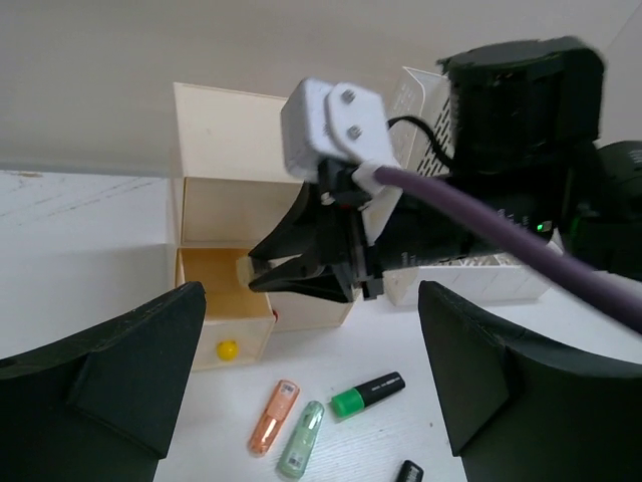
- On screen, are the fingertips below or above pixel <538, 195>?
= below
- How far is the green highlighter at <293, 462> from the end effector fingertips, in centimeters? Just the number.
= 31.8
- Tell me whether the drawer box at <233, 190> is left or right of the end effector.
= left
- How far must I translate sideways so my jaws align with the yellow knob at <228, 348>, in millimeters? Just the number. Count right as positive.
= -78
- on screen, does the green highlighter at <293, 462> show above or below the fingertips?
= below
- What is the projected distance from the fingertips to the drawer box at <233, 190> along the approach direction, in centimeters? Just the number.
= 16.5
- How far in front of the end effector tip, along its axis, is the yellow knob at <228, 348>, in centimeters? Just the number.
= 6.5
